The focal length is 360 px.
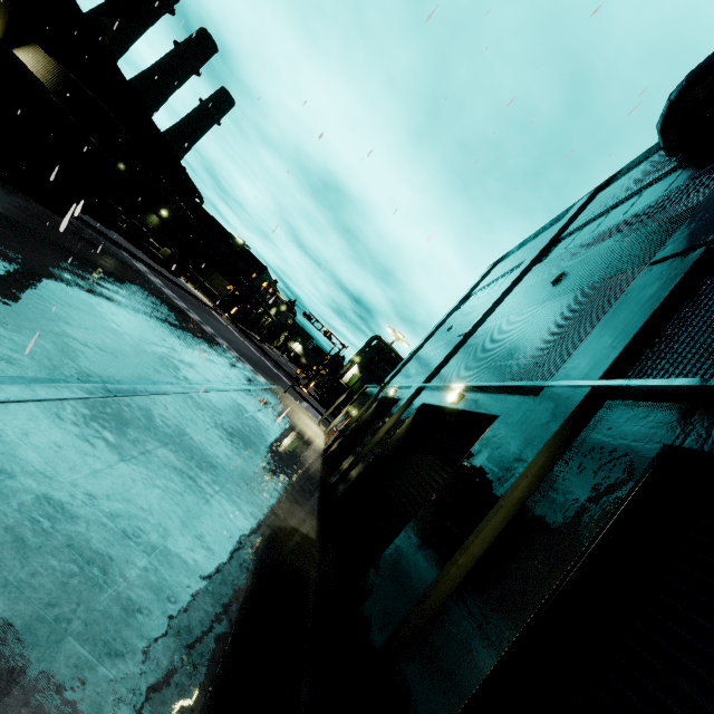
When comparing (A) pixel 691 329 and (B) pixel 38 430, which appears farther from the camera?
(B) pixel 38 430

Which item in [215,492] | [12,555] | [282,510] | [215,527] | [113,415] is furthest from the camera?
[282,510]

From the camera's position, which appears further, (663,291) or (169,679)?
(663,291)

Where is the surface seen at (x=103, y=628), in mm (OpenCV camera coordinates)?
(-2119, 2268, 2980)

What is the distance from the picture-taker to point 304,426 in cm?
2194

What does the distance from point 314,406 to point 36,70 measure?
119ft

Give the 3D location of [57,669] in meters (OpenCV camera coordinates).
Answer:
(-2.11, 2.20, 2.51)

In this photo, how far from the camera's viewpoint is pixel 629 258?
6.75m

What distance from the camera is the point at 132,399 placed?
22.6 ft

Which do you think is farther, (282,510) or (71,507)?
(282,510)

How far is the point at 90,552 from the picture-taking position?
348 centimetres

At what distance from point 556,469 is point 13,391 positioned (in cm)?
663

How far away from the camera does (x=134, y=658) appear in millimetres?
2975

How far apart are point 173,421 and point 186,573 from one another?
4013 millimetres

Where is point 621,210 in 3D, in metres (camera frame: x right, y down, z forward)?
(7.36, -4.08, 9.92)

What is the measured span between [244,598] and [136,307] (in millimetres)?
13959

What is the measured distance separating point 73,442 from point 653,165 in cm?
1497

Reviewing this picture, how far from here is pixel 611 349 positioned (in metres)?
4.52

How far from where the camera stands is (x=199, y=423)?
8617 millimetres

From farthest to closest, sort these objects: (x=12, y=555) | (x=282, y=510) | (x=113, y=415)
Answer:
(x=282, y=510) > (x=113, y=415) > (x=12, y=555)

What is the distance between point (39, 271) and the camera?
961 centimetres

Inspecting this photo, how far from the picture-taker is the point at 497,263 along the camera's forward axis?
69.6ft

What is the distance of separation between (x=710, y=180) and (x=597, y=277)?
2.33m
